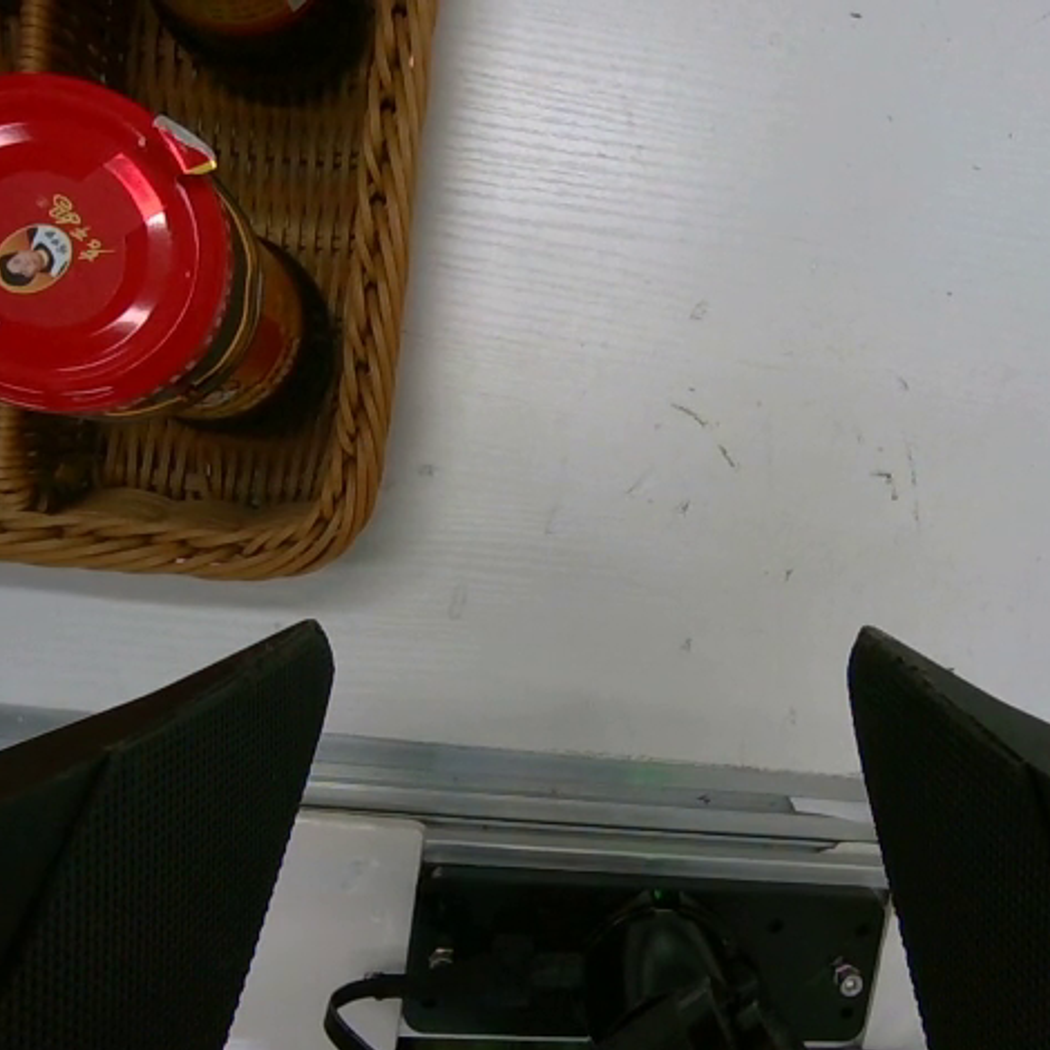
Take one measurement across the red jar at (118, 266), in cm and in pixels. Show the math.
Actual span ≈ 6.3 cm
Edges: (118, 97), (118, 418)
Span in pixels = 418 - 97 = 321 px
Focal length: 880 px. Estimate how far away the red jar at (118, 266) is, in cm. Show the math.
Distance = focal length * actual span / span in pixels = 880 * 6.3 / 321 = 17.3 cm
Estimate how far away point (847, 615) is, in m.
0.363
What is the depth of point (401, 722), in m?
0.344
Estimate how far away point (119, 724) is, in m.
0.098
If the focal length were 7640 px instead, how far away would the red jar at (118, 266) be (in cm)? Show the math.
Distance = focal length * actual span / span in pixels = 7640 * 6.3 / 321 = 149.9 cm
